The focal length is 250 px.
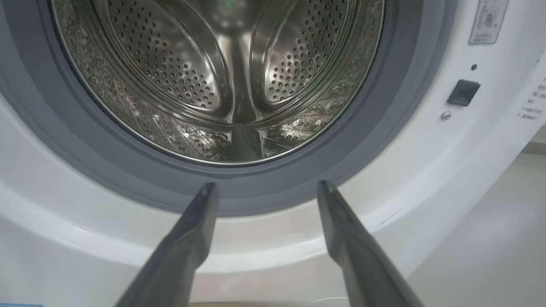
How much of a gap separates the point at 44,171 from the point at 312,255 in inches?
11.16

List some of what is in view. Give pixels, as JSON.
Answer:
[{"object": "dimpled steel drum", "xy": [226, 70]}]

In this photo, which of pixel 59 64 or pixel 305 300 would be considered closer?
pixel 59 64

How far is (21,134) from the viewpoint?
183 mm

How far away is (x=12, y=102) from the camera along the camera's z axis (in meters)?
0.166

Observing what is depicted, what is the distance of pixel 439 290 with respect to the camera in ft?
1.852

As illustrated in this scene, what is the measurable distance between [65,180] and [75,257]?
0.097 meters

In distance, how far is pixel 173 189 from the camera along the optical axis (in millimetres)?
251

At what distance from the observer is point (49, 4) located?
17.7 cm

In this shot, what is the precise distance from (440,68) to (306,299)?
34.4cm

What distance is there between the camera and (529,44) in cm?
18.0

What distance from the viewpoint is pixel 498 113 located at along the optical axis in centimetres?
21.1

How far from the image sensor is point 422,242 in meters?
0.316

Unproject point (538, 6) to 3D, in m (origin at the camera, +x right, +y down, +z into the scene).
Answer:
(0.187, -0.104, 0.165)

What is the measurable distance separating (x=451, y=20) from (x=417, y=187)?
16.1 centimetres

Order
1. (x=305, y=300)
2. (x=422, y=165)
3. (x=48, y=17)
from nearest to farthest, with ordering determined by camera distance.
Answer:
(x=48, y=17) < (x=422, y=165) < (x=305, y=300)

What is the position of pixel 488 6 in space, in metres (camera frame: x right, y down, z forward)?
(0.151, -0.103, 0.169)

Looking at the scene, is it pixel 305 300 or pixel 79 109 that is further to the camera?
pixel 305 300
